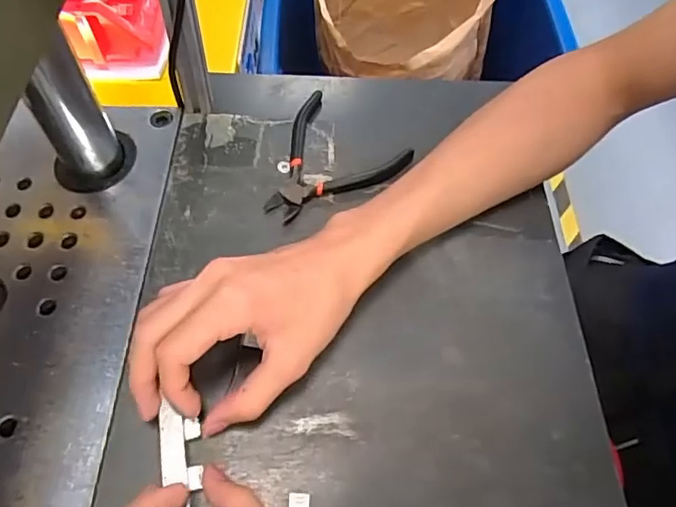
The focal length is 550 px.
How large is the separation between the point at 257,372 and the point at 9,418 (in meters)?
0.156

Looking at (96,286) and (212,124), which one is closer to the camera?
(96,286)

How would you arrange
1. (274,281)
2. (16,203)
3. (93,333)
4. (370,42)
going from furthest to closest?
(370,42), (16,203), (93,333), (274,281)

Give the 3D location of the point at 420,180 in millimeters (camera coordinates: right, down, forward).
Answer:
(57, -51, 372)

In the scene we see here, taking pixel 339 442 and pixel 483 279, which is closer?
pixel 339 442

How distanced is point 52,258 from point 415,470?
0.281 m

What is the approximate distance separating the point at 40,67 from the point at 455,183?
282mm

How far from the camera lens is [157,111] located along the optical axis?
45.3 cm

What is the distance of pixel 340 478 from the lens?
33.8 centimetres

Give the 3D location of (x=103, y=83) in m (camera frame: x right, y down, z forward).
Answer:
(-0.246, -0.178, 0.547)

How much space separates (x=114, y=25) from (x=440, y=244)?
0.375 meters

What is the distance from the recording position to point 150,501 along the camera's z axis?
11.40 inches

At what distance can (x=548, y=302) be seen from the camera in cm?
39.1

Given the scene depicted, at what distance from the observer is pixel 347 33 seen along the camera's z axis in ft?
3.464

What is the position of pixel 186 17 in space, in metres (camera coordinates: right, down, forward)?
(-0.108, -0.168, 0.366)

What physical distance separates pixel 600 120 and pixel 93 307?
1.258 feet

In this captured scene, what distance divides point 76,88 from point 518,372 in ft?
1.153

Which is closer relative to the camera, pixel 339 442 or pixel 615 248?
pixel 339 442

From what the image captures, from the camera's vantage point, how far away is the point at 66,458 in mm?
332

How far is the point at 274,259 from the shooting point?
331 mm

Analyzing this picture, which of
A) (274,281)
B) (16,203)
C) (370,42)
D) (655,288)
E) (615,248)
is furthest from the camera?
(370,42)

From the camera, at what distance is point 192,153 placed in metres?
0.436

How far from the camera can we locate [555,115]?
38.4cm
